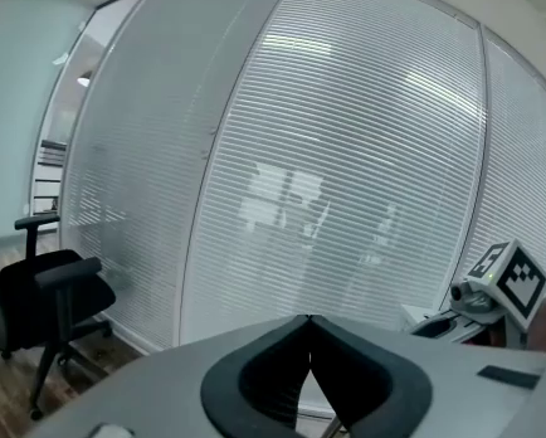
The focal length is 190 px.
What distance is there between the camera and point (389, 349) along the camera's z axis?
55mm

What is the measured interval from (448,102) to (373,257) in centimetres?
75.6

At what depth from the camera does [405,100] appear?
0.576 meters

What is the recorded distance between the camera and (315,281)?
2.251ft

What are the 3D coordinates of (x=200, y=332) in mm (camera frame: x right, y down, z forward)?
(-350, 523, 795)

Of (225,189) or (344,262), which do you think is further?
(225,189)

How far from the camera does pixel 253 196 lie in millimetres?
716

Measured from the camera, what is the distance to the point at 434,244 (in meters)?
0.590

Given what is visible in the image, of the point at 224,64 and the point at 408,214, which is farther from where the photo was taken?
the point at 224,64

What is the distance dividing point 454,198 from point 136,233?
1.410 metres

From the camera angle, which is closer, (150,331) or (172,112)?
(172,112)

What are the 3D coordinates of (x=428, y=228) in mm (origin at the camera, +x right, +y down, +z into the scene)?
(603, 33, 594)

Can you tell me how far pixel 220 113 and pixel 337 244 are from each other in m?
0.686

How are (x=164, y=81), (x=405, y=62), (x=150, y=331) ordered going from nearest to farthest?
(x=405, y=62) < (x=164, y=81) < (x=150, y=331)

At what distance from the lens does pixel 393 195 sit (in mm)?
617

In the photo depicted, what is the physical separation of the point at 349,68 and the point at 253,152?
1.702ft

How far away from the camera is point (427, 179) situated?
1.920 ft

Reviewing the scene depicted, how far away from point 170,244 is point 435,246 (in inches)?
43.61

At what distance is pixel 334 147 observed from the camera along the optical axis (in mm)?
649

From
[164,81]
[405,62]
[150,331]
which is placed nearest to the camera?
[405,62]

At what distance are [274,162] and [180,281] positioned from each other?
2.051ft

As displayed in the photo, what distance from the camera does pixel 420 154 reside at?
22.95 inches

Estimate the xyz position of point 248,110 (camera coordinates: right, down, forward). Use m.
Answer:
(-0.105, -0.426, 0.698)
